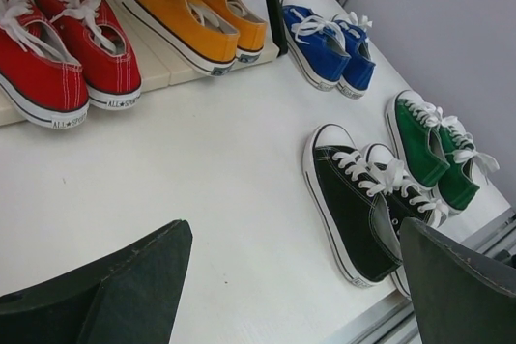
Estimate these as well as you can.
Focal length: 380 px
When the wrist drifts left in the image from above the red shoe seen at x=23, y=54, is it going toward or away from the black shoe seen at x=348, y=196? away from
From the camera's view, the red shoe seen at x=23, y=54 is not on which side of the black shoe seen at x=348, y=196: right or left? right
